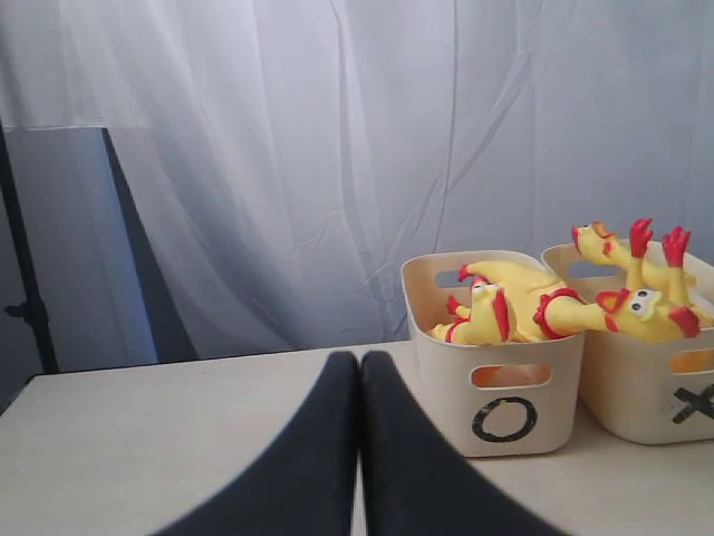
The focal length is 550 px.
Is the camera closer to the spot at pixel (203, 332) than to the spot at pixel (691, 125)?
no

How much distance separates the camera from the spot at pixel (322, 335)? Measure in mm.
approx. 1019 mm

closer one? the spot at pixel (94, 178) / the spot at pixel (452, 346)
the spot at pixel (452, 346)

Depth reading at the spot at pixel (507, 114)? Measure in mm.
approx. 844 mm

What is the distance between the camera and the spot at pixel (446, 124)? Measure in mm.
approx. 849 mm

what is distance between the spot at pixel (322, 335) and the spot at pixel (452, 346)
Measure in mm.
approx. 515 mm

